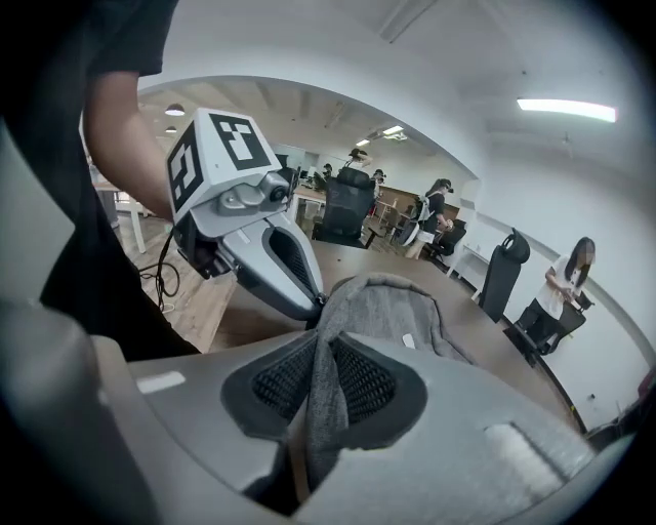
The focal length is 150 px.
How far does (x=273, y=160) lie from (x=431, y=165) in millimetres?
4943

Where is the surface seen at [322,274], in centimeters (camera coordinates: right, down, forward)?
(-1.3, 4.6, 38.8)

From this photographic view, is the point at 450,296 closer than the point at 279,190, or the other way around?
the point at 279,190

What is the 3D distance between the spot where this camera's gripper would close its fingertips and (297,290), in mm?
39

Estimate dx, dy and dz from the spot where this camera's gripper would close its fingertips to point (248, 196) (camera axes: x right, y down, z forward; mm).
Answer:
(-58, -102, 9)

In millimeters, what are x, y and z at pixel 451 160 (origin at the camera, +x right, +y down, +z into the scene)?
(2238, -1727, 2083)

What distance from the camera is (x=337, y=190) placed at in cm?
143.8

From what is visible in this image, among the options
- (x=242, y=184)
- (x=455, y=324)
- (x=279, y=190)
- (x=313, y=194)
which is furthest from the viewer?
(x=313, y=194)

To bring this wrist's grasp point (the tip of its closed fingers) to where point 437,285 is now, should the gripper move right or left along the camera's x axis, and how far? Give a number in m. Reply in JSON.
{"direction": "right", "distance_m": 0.414}

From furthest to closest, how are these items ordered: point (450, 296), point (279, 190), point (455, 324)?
point (450, 296), point (455, 324), point (279, 190)

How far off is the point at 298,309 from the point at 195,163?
0.437 feet

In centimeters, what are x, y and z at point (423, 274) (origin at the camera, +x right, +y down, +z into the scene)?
(38.3, 7.3, 55.6)

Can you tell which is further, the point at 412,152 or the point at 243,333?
the point at 412,152

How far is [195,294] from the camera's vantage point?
963 millimetres

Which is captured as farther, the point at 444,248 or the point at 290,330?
the point at 444,248

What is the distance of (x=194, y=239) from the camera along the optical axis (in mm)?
97

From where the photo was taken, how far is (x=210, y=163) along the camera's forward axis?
75 millimetres

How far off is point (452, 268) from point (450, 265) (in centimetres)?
15.7

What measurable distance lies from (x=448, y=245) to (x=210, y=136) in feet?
12.271

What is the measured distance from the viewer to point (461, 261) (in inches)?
106.21

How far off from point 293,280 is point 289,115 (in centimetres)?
631.5

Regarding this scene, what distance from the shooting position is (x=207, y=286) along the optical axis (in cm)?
107.5

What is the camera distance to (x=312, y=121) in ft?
14.038

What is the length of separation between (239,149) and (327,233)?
4.853 ft

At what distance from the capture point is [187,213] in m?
0.086

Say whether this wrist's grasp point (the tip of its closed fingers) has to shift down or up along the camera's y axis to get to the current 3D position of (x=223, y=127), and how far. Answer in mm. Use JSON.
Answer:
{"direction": "up", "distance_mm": 151}

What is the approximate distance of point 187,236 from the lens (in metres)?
0.096
